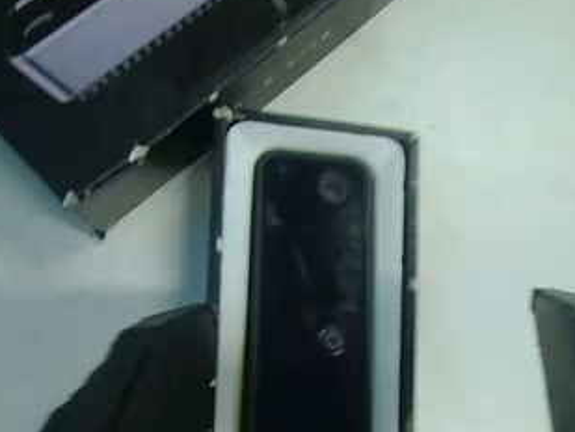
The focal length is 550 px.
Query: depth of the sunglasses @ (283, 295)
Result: I can't find the sunglasses in this picture.
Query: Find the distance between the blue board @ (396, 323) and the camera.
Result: I can't answer that: there isn't a blue board in the photo.
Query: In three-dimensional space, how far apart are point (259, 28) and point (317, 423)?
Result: 9.1 centimeters
